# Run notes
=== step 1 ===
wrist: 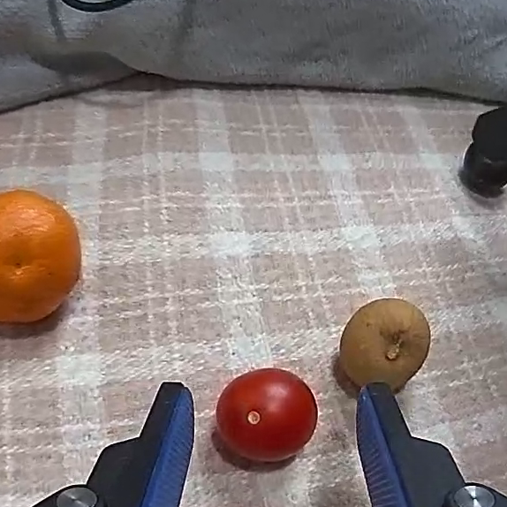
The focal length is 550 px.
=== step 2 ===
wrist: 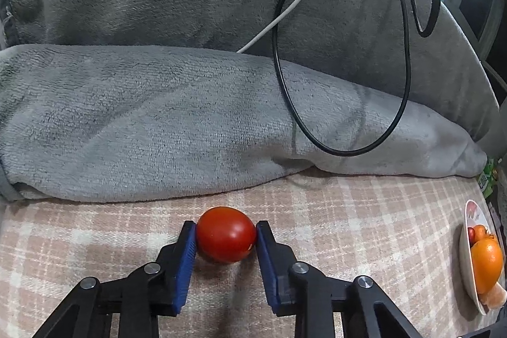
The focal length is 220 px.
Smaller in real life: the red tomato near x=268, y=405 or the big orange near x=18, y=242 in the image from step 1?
the red tomato
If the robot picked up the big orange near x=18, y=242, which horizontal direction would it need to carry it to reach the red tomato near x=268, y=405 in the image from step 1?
right
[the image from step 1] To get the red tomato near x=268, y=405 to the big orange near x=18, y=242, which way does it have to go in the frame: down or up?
up
